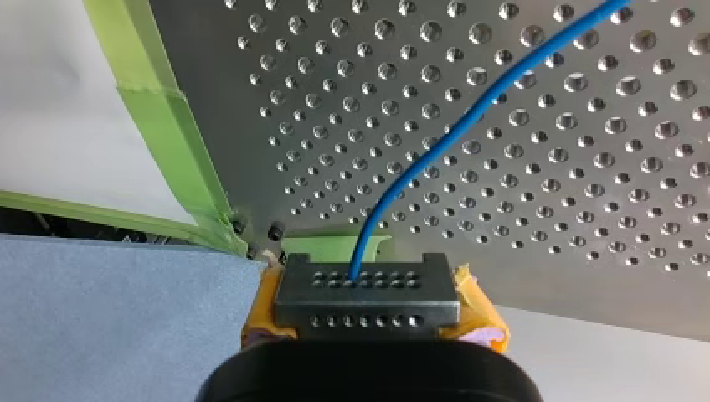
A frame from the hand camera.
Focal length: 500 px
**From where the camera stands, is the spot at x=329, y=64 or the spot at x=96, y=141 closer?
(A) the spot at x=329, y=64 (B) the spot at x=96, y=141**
A

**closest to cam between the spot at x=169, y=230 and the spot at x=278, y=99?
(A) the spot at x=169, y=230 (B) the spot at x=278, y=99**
B

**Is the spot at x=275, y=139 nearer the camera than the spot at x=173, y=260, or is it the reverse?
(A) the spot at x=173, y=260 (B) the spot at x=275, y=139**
B

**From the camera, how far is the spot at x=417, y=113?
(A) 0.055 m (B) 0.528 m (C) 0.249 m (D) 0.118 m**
C

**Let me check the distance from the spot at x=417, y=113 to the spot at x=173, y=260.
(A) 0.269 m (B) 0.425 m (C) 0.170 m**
A

